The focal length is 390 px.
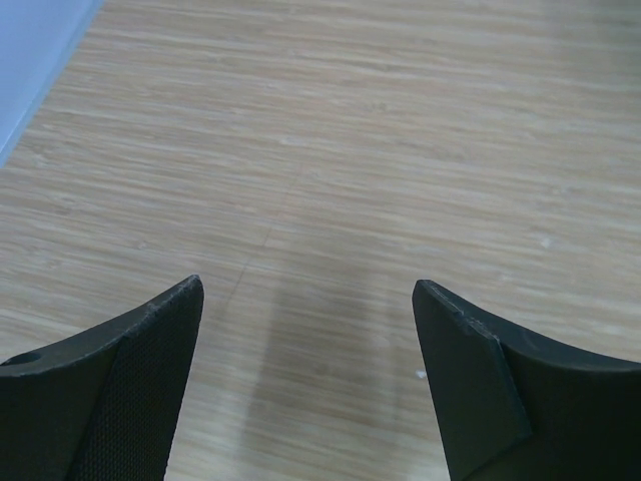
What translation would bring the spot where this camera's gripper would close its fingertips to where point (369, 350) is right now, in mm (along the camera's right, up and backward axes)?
(27, -34, -44)

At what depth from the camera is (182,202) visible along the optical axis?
23.5 cm

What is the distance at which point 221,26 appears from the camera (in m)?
0.294

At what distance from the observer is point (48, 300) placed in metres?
0.217

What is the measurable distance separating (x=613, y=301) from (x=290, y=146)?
0.634 feet

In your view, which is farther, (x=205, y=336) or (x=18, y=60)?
(x=18, y=60)

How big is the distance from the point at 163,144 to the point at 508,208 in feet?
0.701

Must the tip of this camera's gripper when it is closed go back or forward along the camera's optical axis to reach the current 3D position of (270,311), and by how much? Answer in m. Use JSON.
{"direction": "forward", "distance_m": 0.055}

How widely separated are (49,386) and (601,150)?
274 mm

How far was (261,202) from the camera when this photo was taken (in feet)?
0.757

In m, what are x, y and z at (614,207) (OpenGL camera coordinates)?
(0.160, 0.019, -0.212)

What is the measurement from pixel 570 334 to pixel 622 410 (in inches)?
6.22

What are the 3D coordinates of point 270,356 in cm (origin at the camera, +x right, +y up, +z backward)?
(-2.5, -5.6, -19.6)

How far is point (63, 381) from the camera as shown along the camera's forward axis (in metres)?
0.066

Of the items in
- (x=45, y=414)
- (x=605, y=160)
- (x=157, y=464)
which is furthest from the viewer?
(x=605, y=160)

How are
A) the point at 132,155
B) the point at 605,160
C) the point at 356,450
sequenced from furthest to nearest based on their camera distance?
1. the point at 132,155
2. the point at 605,160
3. the point at 356,450

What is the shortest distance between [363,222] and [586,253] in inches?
4.62

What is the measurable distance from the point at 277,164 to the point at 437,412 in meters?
0.166

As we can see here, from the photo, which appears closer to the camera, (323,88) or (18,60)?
(323,88)

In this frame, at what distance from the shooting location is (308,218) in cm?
22.4

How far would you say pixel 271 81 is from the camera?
26.8 cm

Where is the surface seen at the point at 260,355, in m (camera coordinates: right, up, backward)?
(-0.030, -0.056, -0.196)

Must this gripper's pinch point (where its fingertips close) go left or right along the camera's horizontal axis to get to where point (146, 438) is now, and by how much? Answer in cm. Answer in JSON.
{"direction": "left", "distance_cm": 4.1}

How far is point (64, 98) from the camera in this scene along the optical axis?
278mm

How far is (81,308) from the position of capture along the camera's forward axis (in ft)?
0.702

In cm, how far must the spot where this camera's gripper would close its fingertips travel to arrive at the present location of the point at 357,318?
5.8

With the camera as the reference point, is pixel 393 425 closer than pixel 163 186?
Yes
